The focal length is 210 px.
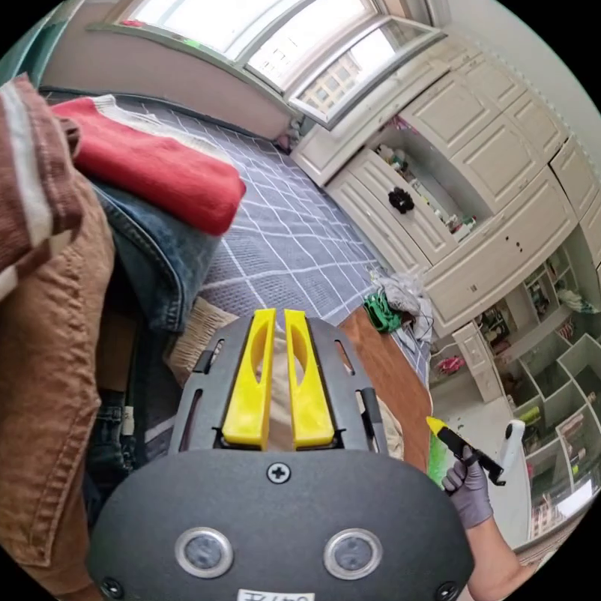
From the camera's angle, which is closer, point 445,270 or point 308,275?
point 308,275

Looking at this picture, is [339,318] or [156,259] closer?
[156,259]

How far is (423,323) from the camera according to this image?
2014 mm

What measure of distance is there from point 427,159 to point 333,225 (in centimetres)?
184.0

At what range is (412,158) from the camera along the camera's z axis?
2.597 meters

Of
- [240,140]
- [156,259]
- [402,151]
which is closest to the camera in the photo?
[156,259]

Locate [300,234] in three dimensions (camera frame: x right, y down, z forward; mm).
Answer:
(7, -435, 1369)

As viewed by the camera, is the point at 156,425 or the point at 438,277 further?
the point at 438,277

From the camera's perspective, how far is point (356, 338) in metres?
1.062

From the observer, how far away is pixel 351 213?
2.575 metres

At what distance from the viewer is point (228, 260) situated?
70.9 cm

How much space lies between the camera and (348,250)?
1.975 metres

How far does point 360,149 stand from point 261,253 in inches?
95.71

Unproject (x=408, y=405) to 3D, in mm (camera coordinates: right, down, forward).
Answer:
(646, 605, 1064)

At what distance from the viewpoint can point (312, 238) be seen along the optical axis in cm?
147.3

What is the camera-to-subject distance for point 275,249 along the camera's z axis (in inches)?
39.64

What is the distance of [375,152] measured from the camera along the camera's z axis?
2251 millimetres

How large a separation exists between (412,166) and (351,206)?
1364 mm

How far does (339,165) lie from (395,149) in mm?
1070

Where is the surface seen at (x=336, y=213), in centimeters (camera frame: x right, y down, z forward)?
(45.6, -106.6, 245.9)

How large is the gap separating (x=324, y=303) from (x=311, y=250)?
450 millimetres

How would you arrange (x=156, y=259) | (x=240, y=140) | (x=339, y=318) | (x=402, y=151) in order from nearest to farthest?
(x=156, y=259) < (x=339, y=318) < (x=240, y=140) < (x=402, y=151)

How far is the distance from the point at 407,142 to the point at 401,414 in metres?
3.283
